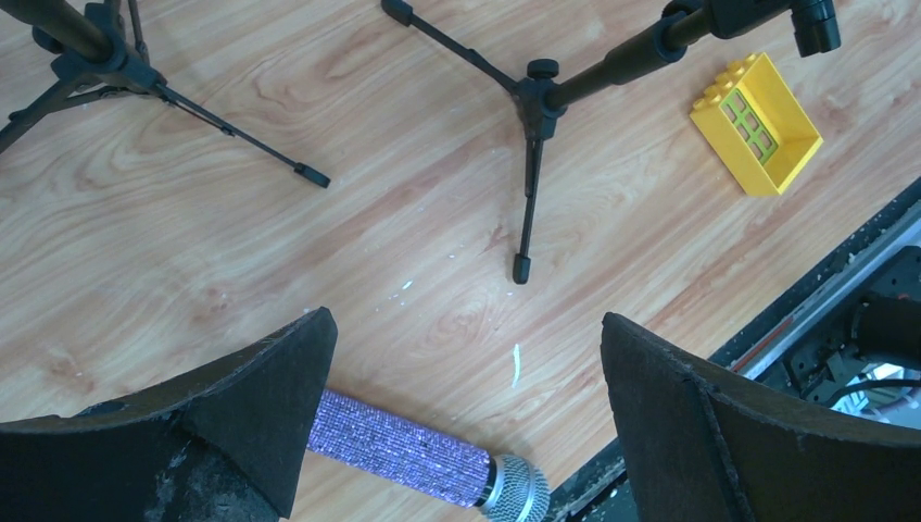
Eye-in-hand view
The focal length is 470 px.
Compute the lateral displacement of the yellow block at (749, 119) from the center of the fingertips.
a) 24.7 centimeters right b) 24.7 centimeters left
a
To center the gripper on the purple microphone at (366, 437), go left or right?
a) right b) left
b
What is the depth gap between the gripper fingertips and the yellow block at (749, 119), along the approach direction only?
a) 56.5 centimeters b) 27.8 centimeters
b
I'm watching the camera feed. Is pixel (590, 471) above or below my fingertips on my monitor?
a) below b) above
a
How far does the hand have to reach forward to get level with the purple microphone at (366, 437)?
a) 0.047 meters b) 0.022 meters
b
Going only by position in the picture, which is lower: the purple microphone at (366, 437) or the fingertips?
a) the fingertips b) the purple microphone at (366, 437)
b
